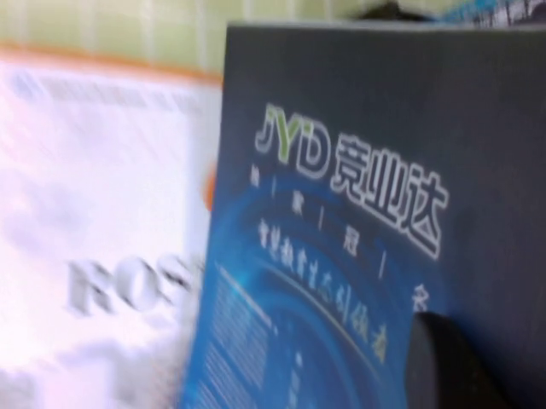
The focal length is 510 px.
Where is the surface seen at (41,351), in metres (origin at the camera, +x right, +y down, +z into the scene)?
(-0.129, 0.081, 0.298)

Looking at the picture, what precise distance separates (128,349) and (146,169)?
0.115 m

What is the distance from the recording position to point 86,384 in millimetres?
310

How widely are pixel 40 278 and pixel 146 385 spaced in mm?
95

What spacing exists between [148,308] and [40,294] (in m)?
0.065

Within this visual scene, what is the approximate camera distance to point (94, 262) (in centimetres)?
31.5

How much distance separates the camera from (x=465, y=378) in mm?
85

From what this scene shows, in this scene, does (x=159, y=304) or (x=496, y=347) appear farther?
(x=159, y=304)

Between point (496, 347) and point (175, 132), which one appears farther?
point (175, 132)

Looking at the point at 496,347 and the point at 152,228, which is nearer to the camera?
the point at 496,347

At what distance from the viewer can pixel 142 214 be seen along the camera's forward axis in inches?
13.02

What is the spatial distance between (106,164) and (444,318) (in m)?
0.253

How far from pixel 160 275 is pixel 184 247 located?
24 mm

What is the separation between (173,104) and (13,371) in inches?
7.38

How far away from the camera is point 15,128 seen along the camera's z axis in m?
0.293

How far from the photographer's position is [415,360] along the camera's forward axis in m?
0.109

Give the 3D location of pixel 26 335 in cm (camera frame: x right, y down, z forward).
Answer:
(-13.6, 7.1, 29.4)

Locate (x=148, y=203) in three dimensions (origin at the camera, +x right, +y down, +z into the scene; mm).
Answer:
(-76, -5, 333)

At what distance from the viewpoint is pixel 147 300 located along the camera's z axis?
0.331m

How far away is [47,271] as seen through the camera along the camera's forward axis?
11.83 inches

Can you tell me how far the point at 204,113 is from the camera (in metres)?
0.356
